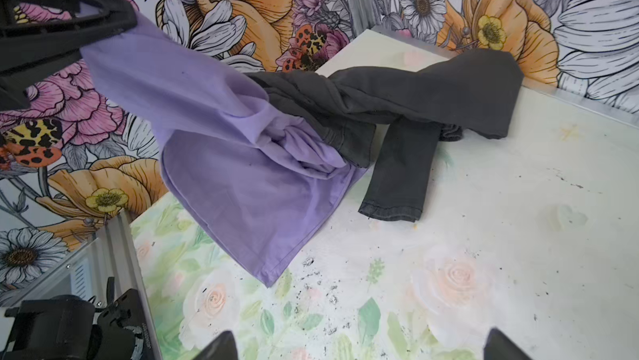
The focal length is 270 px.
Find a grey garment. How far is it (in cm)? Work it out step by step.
Position in the image: (461, 92)
Edge pixels: (384, 68), (400, 218)
Size in pixels = sqrt((400 - 384)^2 + (218 - 68)^2) = 151 px
Actual size ≈ 20.5 cm
Distance = focal length * actual size / size in pixels = 270 * 20.5 / 151 = 36.7 cm
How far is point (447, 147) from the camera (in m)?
0.448
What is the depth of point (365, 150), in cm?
40.6
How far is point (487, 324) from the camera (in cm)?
31.1
